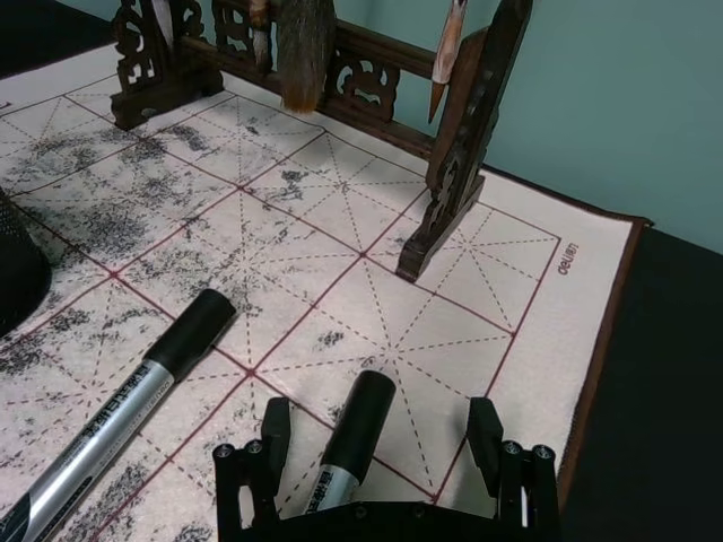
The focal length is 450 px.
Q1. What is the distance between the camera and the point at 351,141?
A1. In camera coordinates, the point at 351,141 has a depth of 35.3 centimetres.

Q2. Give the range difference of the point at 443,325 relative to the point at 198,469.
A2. From the viewpoint, the point at 443,325 is farther than the point at 198,469 by approximately 6.1 centimetres.

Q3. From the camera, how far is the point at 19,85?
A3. The camera sees the point at 19,85 at a depth of 36.3 centimetres.

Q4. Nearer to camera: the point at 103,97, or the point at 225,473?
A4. Between the point at 103,97 and the point at 225,473, the one more in the foreground is the point at 225,473.

